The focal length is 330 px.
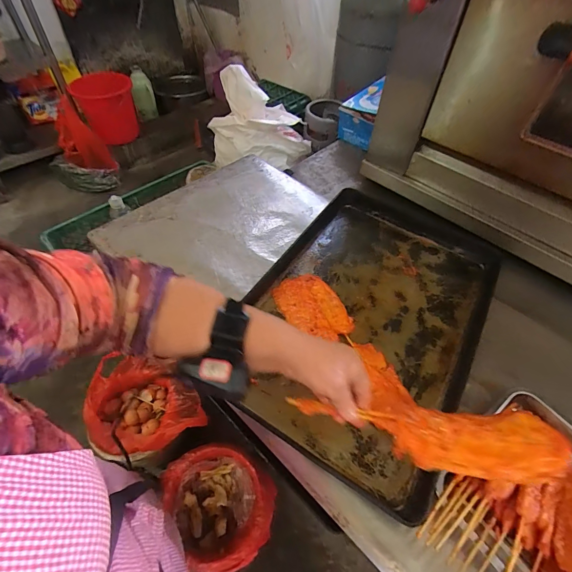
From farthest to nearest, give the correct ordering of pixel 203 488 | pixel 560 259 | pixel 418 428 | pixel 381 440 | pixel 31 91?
pixel 31 91 > pixel 203 488 > pixel 560 259 > pixel 381 440 > pixel 418 428

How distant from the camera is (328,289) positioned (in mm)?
695

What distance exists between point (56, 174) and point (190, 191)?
1.430 meters

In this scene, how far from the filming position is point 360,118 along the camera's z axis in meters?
1.075

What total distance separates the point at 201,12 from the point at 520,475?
8.574 ft

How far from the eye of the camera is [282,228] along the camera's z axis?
2.726 feet

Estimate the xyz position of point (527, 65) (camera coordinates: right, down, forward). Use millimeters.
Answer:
(452, -413, 616)

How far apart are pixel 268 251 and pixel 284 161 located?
1.718 ft

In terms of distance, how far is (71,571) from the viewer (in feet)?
0.625

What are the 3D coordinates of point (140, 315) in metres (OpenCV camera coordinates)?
(-0.139, 0.028, 0.316)

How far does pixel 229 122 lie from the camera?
114.0 cm

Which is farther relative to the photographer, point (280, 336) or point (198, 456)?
point (198, 456)

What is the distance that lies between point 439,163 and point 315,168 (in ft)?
1.211

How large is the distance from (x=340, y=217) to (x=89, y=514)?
2.456 ft

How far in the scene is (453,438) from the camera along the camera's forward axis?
0.331 meters

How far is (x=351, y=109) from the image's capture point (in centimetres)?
104.7

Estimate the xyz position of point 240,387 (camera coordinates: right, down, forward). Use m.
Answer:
(-0.044, 0.098, 0.320)

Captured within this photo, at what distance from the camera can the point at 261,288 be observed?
0.640 metres

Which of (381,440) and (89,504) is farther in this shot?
(381,440)

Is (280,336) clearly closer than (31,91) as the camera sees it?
Yes

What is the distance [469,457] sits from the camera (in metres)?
0.320

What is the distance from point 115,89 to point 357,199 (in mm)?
1579

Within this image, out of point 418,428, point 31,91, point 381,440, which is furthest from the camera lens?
point 31,91
